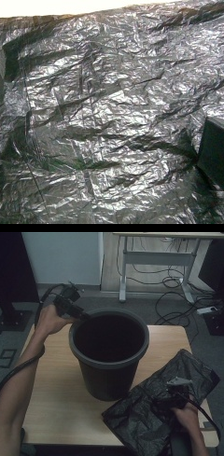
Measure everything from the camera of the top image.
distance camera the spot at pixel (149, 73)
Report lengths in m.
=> About 0.123 metres.
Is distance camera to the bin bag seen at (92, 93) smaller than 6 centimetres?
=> no
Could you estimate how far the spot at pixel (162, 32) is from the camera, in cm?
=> Its depth is about 13.9 centimetres.
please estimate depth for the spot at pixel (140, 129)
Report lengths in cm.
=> About 10.7 centimetres from the camera.
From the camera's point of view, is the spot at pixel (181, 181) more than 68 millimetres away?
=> yes
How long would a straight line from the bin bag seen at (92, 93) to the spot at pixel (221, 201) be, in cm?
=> About 7.4 centimetres.
